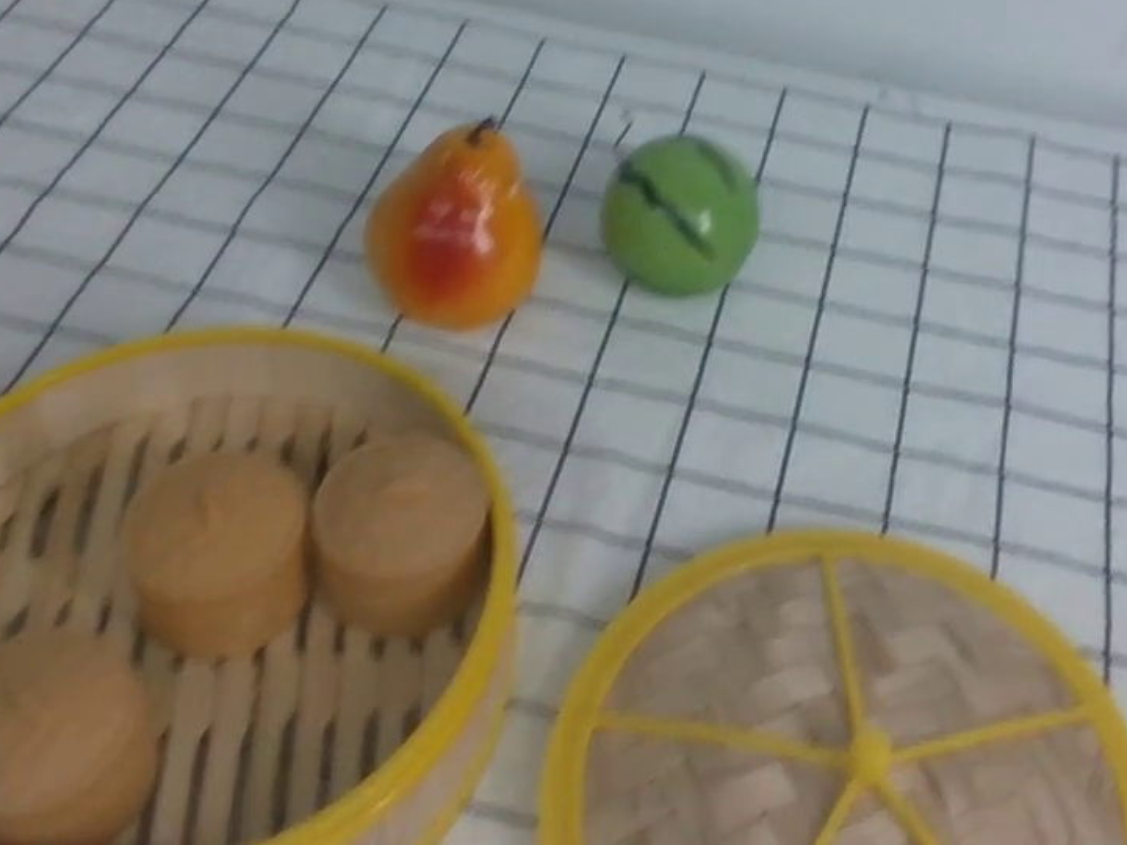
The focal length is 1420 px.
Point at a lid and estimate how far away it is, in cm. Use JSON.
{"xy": [759, 706], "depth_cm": 52.0}
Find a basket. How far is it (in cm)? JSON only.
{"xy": [196, 343], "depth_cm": 58.0}
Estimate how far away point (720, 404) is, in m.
0.665
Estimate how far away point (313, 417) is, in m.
0.589
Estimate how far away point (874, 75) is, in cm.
87.7
